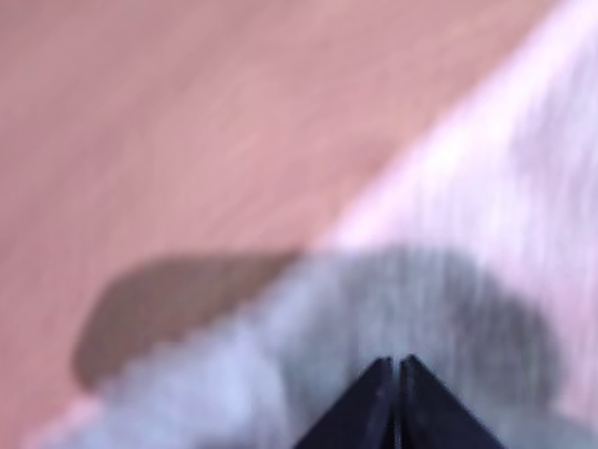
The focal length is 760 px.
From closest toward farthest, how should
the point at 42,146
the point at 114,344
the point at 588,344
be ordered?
the point at 588,344 → the point at 114,344 → the point at 42,146

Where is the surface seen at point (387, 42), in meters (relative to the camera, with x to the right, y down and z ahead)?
(0.020, -0.041, 0.170)

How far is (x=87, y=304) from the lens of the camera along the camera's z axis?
0.527 feet

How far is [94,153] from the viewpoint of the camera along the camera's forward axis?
6.90 inches

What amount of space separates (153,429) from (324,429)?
2.04 inches

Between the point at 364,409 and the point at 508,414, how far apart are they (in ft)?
0.120

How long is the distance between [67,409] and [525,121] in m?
0.108

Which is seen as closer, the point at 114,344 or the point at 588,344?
the point at 588,344

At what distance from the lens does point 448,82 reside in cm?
16.3

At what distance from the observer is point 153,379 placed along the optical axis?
0.491ft

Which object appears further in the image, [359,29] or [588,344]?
[359,29]

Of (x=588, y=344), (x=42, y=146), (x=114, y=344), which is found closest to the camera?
(x=588, y=344)

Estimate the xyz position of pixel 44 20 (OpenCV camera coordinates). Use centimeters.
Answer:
(-6.2, -5.0, 19.4)

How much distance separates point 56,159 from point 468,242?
9.4 centimetres

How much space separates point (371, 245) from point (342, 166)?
1.9cm

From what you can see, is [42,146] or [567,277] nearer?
[567,277]

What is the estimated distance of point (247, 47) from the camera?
178 millimetres

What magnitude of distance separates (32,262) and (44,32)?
6.1 cm

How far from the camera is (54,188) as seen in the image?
174 mm

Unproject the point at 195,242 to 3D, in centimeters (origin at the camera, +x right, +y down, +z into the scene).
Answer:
(-2.2, 0.4, 16.1)

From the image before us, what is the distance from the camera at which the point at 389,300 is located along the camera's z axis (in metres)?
0.146

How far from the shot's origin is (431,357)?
0.458 feet

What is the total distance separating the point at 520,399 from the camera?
133 mm
